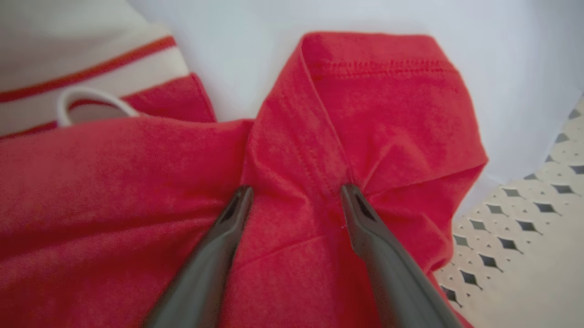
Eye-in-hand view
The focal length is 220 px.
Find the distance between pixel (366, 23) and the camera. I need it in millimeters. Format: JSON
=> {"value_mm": 107}
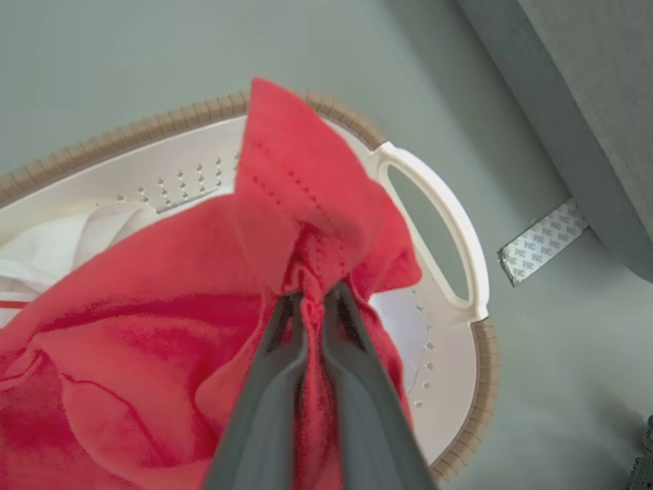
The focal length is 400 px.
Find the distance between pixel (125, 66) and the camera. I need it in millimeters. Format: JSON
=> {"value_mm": 359}
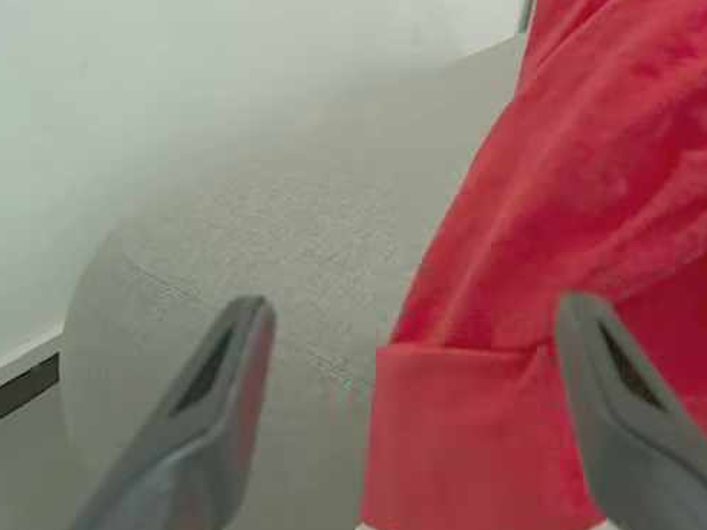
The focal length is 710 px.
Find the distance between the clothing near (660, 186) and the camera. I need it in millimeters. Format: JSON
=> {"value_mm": 180}
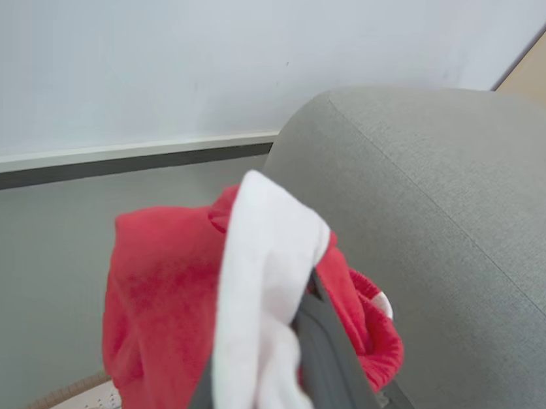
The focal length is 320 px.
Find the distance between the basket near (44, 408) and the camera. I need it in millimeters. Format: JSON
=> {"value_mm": 264}
